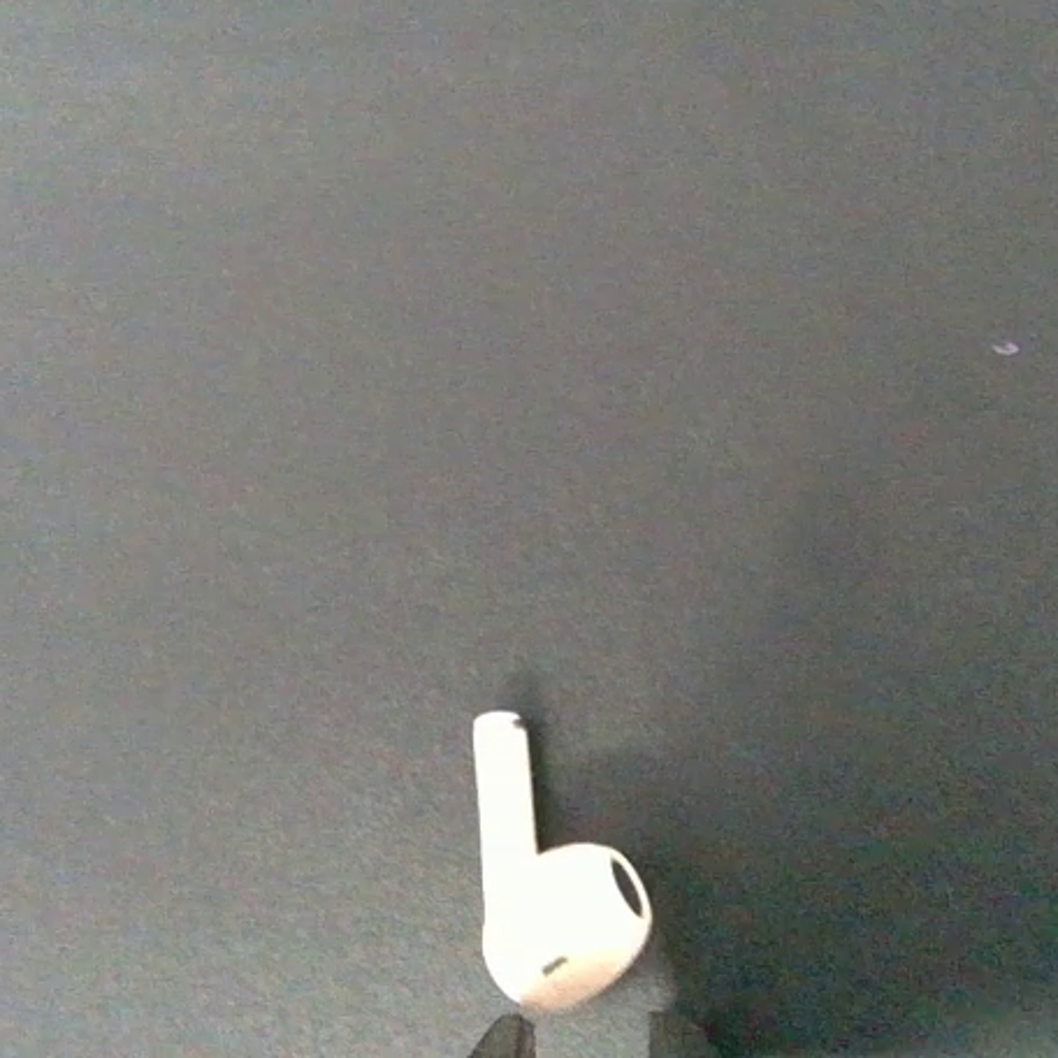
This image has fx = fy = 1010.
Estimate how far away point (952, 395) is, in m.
0.11
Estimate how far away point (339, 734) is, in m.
0.14
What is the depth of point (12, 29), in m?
0.18
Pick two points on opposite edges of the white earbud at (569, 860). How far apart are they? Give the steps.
Physical size ≈ 1.7 cm
Endpoints: (484, 864), (623, 858)
Size in the image = √((623 - 484)² + (864 - 858)²) = 139 px
